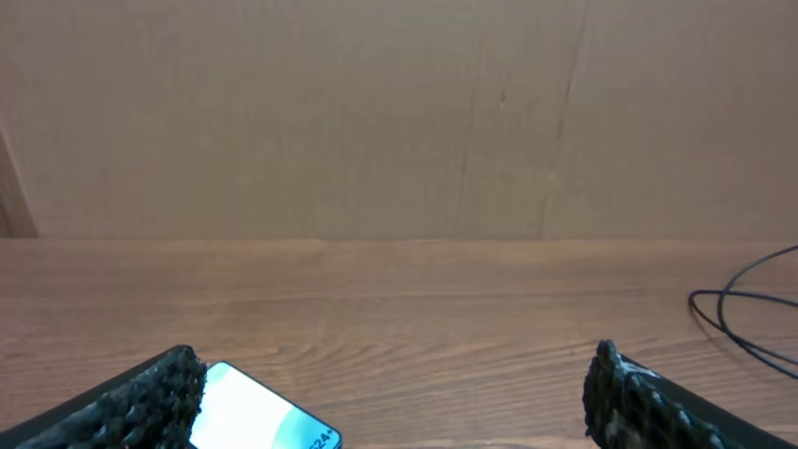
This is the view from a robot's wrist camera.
How close are the fingertips to the phone seen at <247, 418>, distance-wise? Tell me briefly.
Answer:
31.4 cm.
